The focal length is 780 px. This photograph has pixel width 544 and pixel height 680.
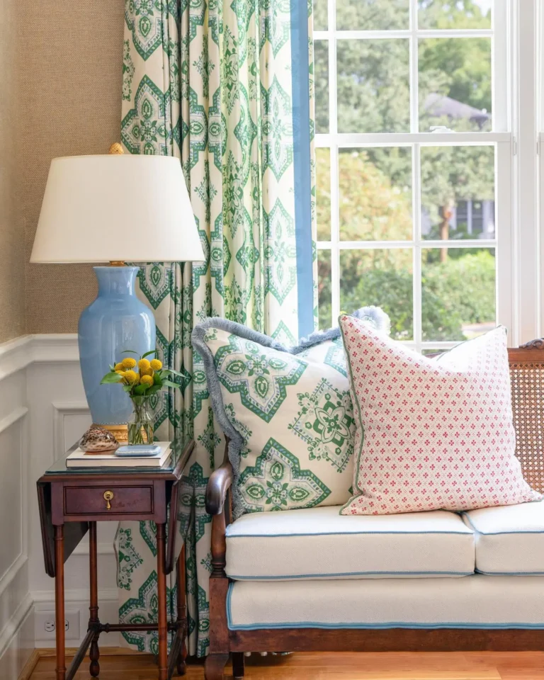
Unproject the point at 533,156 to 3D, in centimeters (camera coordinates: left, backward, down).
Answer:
(-93, -278, -65)

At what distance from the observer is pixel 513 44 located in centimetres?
278

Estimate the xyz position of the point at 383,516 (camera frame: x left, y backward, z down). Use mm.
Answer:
(-299, -2094, 474)

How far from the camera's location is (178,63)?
2527mm

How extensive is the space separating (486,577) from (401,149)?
160 centimetres

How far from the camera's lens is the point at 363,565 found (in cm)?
194

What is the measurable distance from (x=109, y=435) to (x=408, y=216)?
4.69ft

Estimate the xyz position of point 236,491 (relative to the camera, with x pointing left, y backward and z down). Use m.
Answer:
(0.10, -2.26, 0.44)

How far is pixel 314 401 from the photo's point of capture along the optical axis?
2.26 metres

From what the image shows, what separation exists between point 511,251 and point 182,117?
127 centimetres

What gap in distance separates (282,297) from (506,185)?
95cm

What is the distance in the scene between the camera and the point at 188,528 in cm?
254

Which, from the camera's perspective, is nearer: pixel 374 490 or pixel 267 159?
pixel 374 490

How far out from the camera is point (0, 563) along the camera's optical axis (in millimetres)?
2383

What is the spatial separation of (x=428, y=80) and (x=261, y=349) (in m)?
1.28

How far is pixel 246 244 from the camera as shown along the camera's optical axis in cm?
254

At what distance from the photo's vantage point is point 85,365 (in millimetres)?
2199

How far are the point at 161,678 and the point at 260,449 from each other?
0.66 meters

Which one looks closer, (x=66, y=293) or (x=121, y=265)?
(x=121, y=265)

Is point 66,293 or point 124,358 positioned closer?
point 124,358

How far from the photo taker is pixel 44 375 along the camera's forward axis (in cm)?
268
